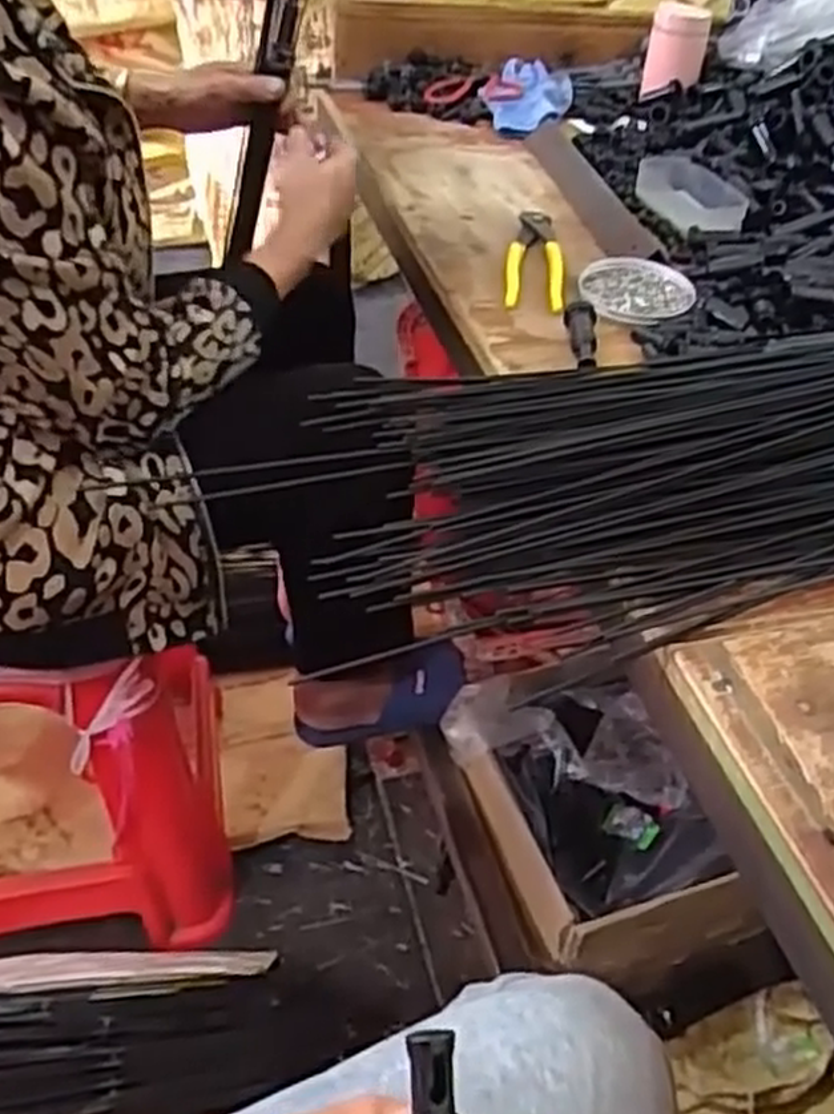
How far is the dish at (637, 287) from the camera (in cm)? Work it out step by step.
Edges: (578, 292), (696, 292)
True size across the view: about 9.4 cm
Size in the image = 696 - 578 = 118 px
Focal length: about 990 px
Distance = focal length * true size / size in the image = 990 * 9.4 / 118 = 78.9 cm
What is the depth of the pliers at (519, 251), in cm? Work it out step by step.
Edges: (521, 213), (518, 305)
True size across the view: about 7.5 cm
Size in the image = sqrt((521 - 518)^2 + (305 - 213)^2) = 92 px
Distance = focal length * true size / size in the image = 990 * 7.5 / 92 = 80.7 cm
